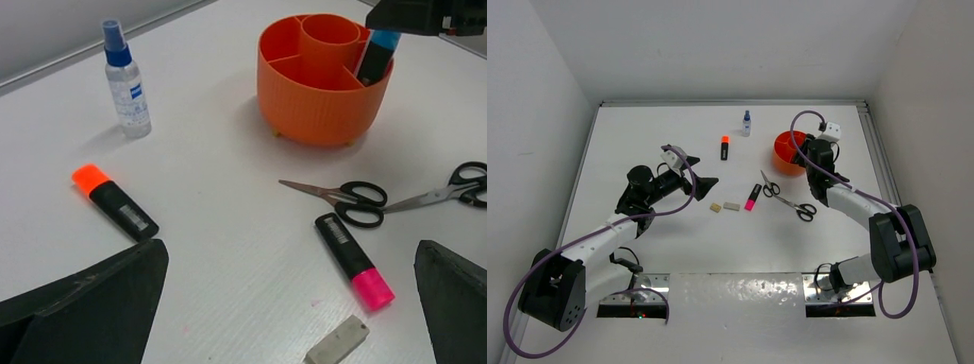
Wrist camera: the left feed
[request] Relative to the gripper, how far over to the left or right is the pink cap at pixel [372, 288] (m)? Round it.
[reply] 0.06 m right.
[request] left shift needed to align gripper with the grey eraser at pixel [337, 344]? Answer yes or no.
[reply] No.
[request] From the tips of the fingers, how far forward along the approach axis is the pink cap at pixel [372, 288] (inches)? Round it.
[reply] 4 in.
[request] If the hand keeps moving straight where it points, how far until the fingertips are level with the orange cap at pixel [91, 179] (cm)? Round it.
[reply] 19 cm.
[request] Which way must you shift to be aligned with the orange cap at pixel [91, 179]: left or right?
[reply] Left.
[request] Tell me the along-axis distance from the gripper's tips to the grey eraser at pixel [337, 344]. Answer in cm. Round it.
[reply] 4 cm.
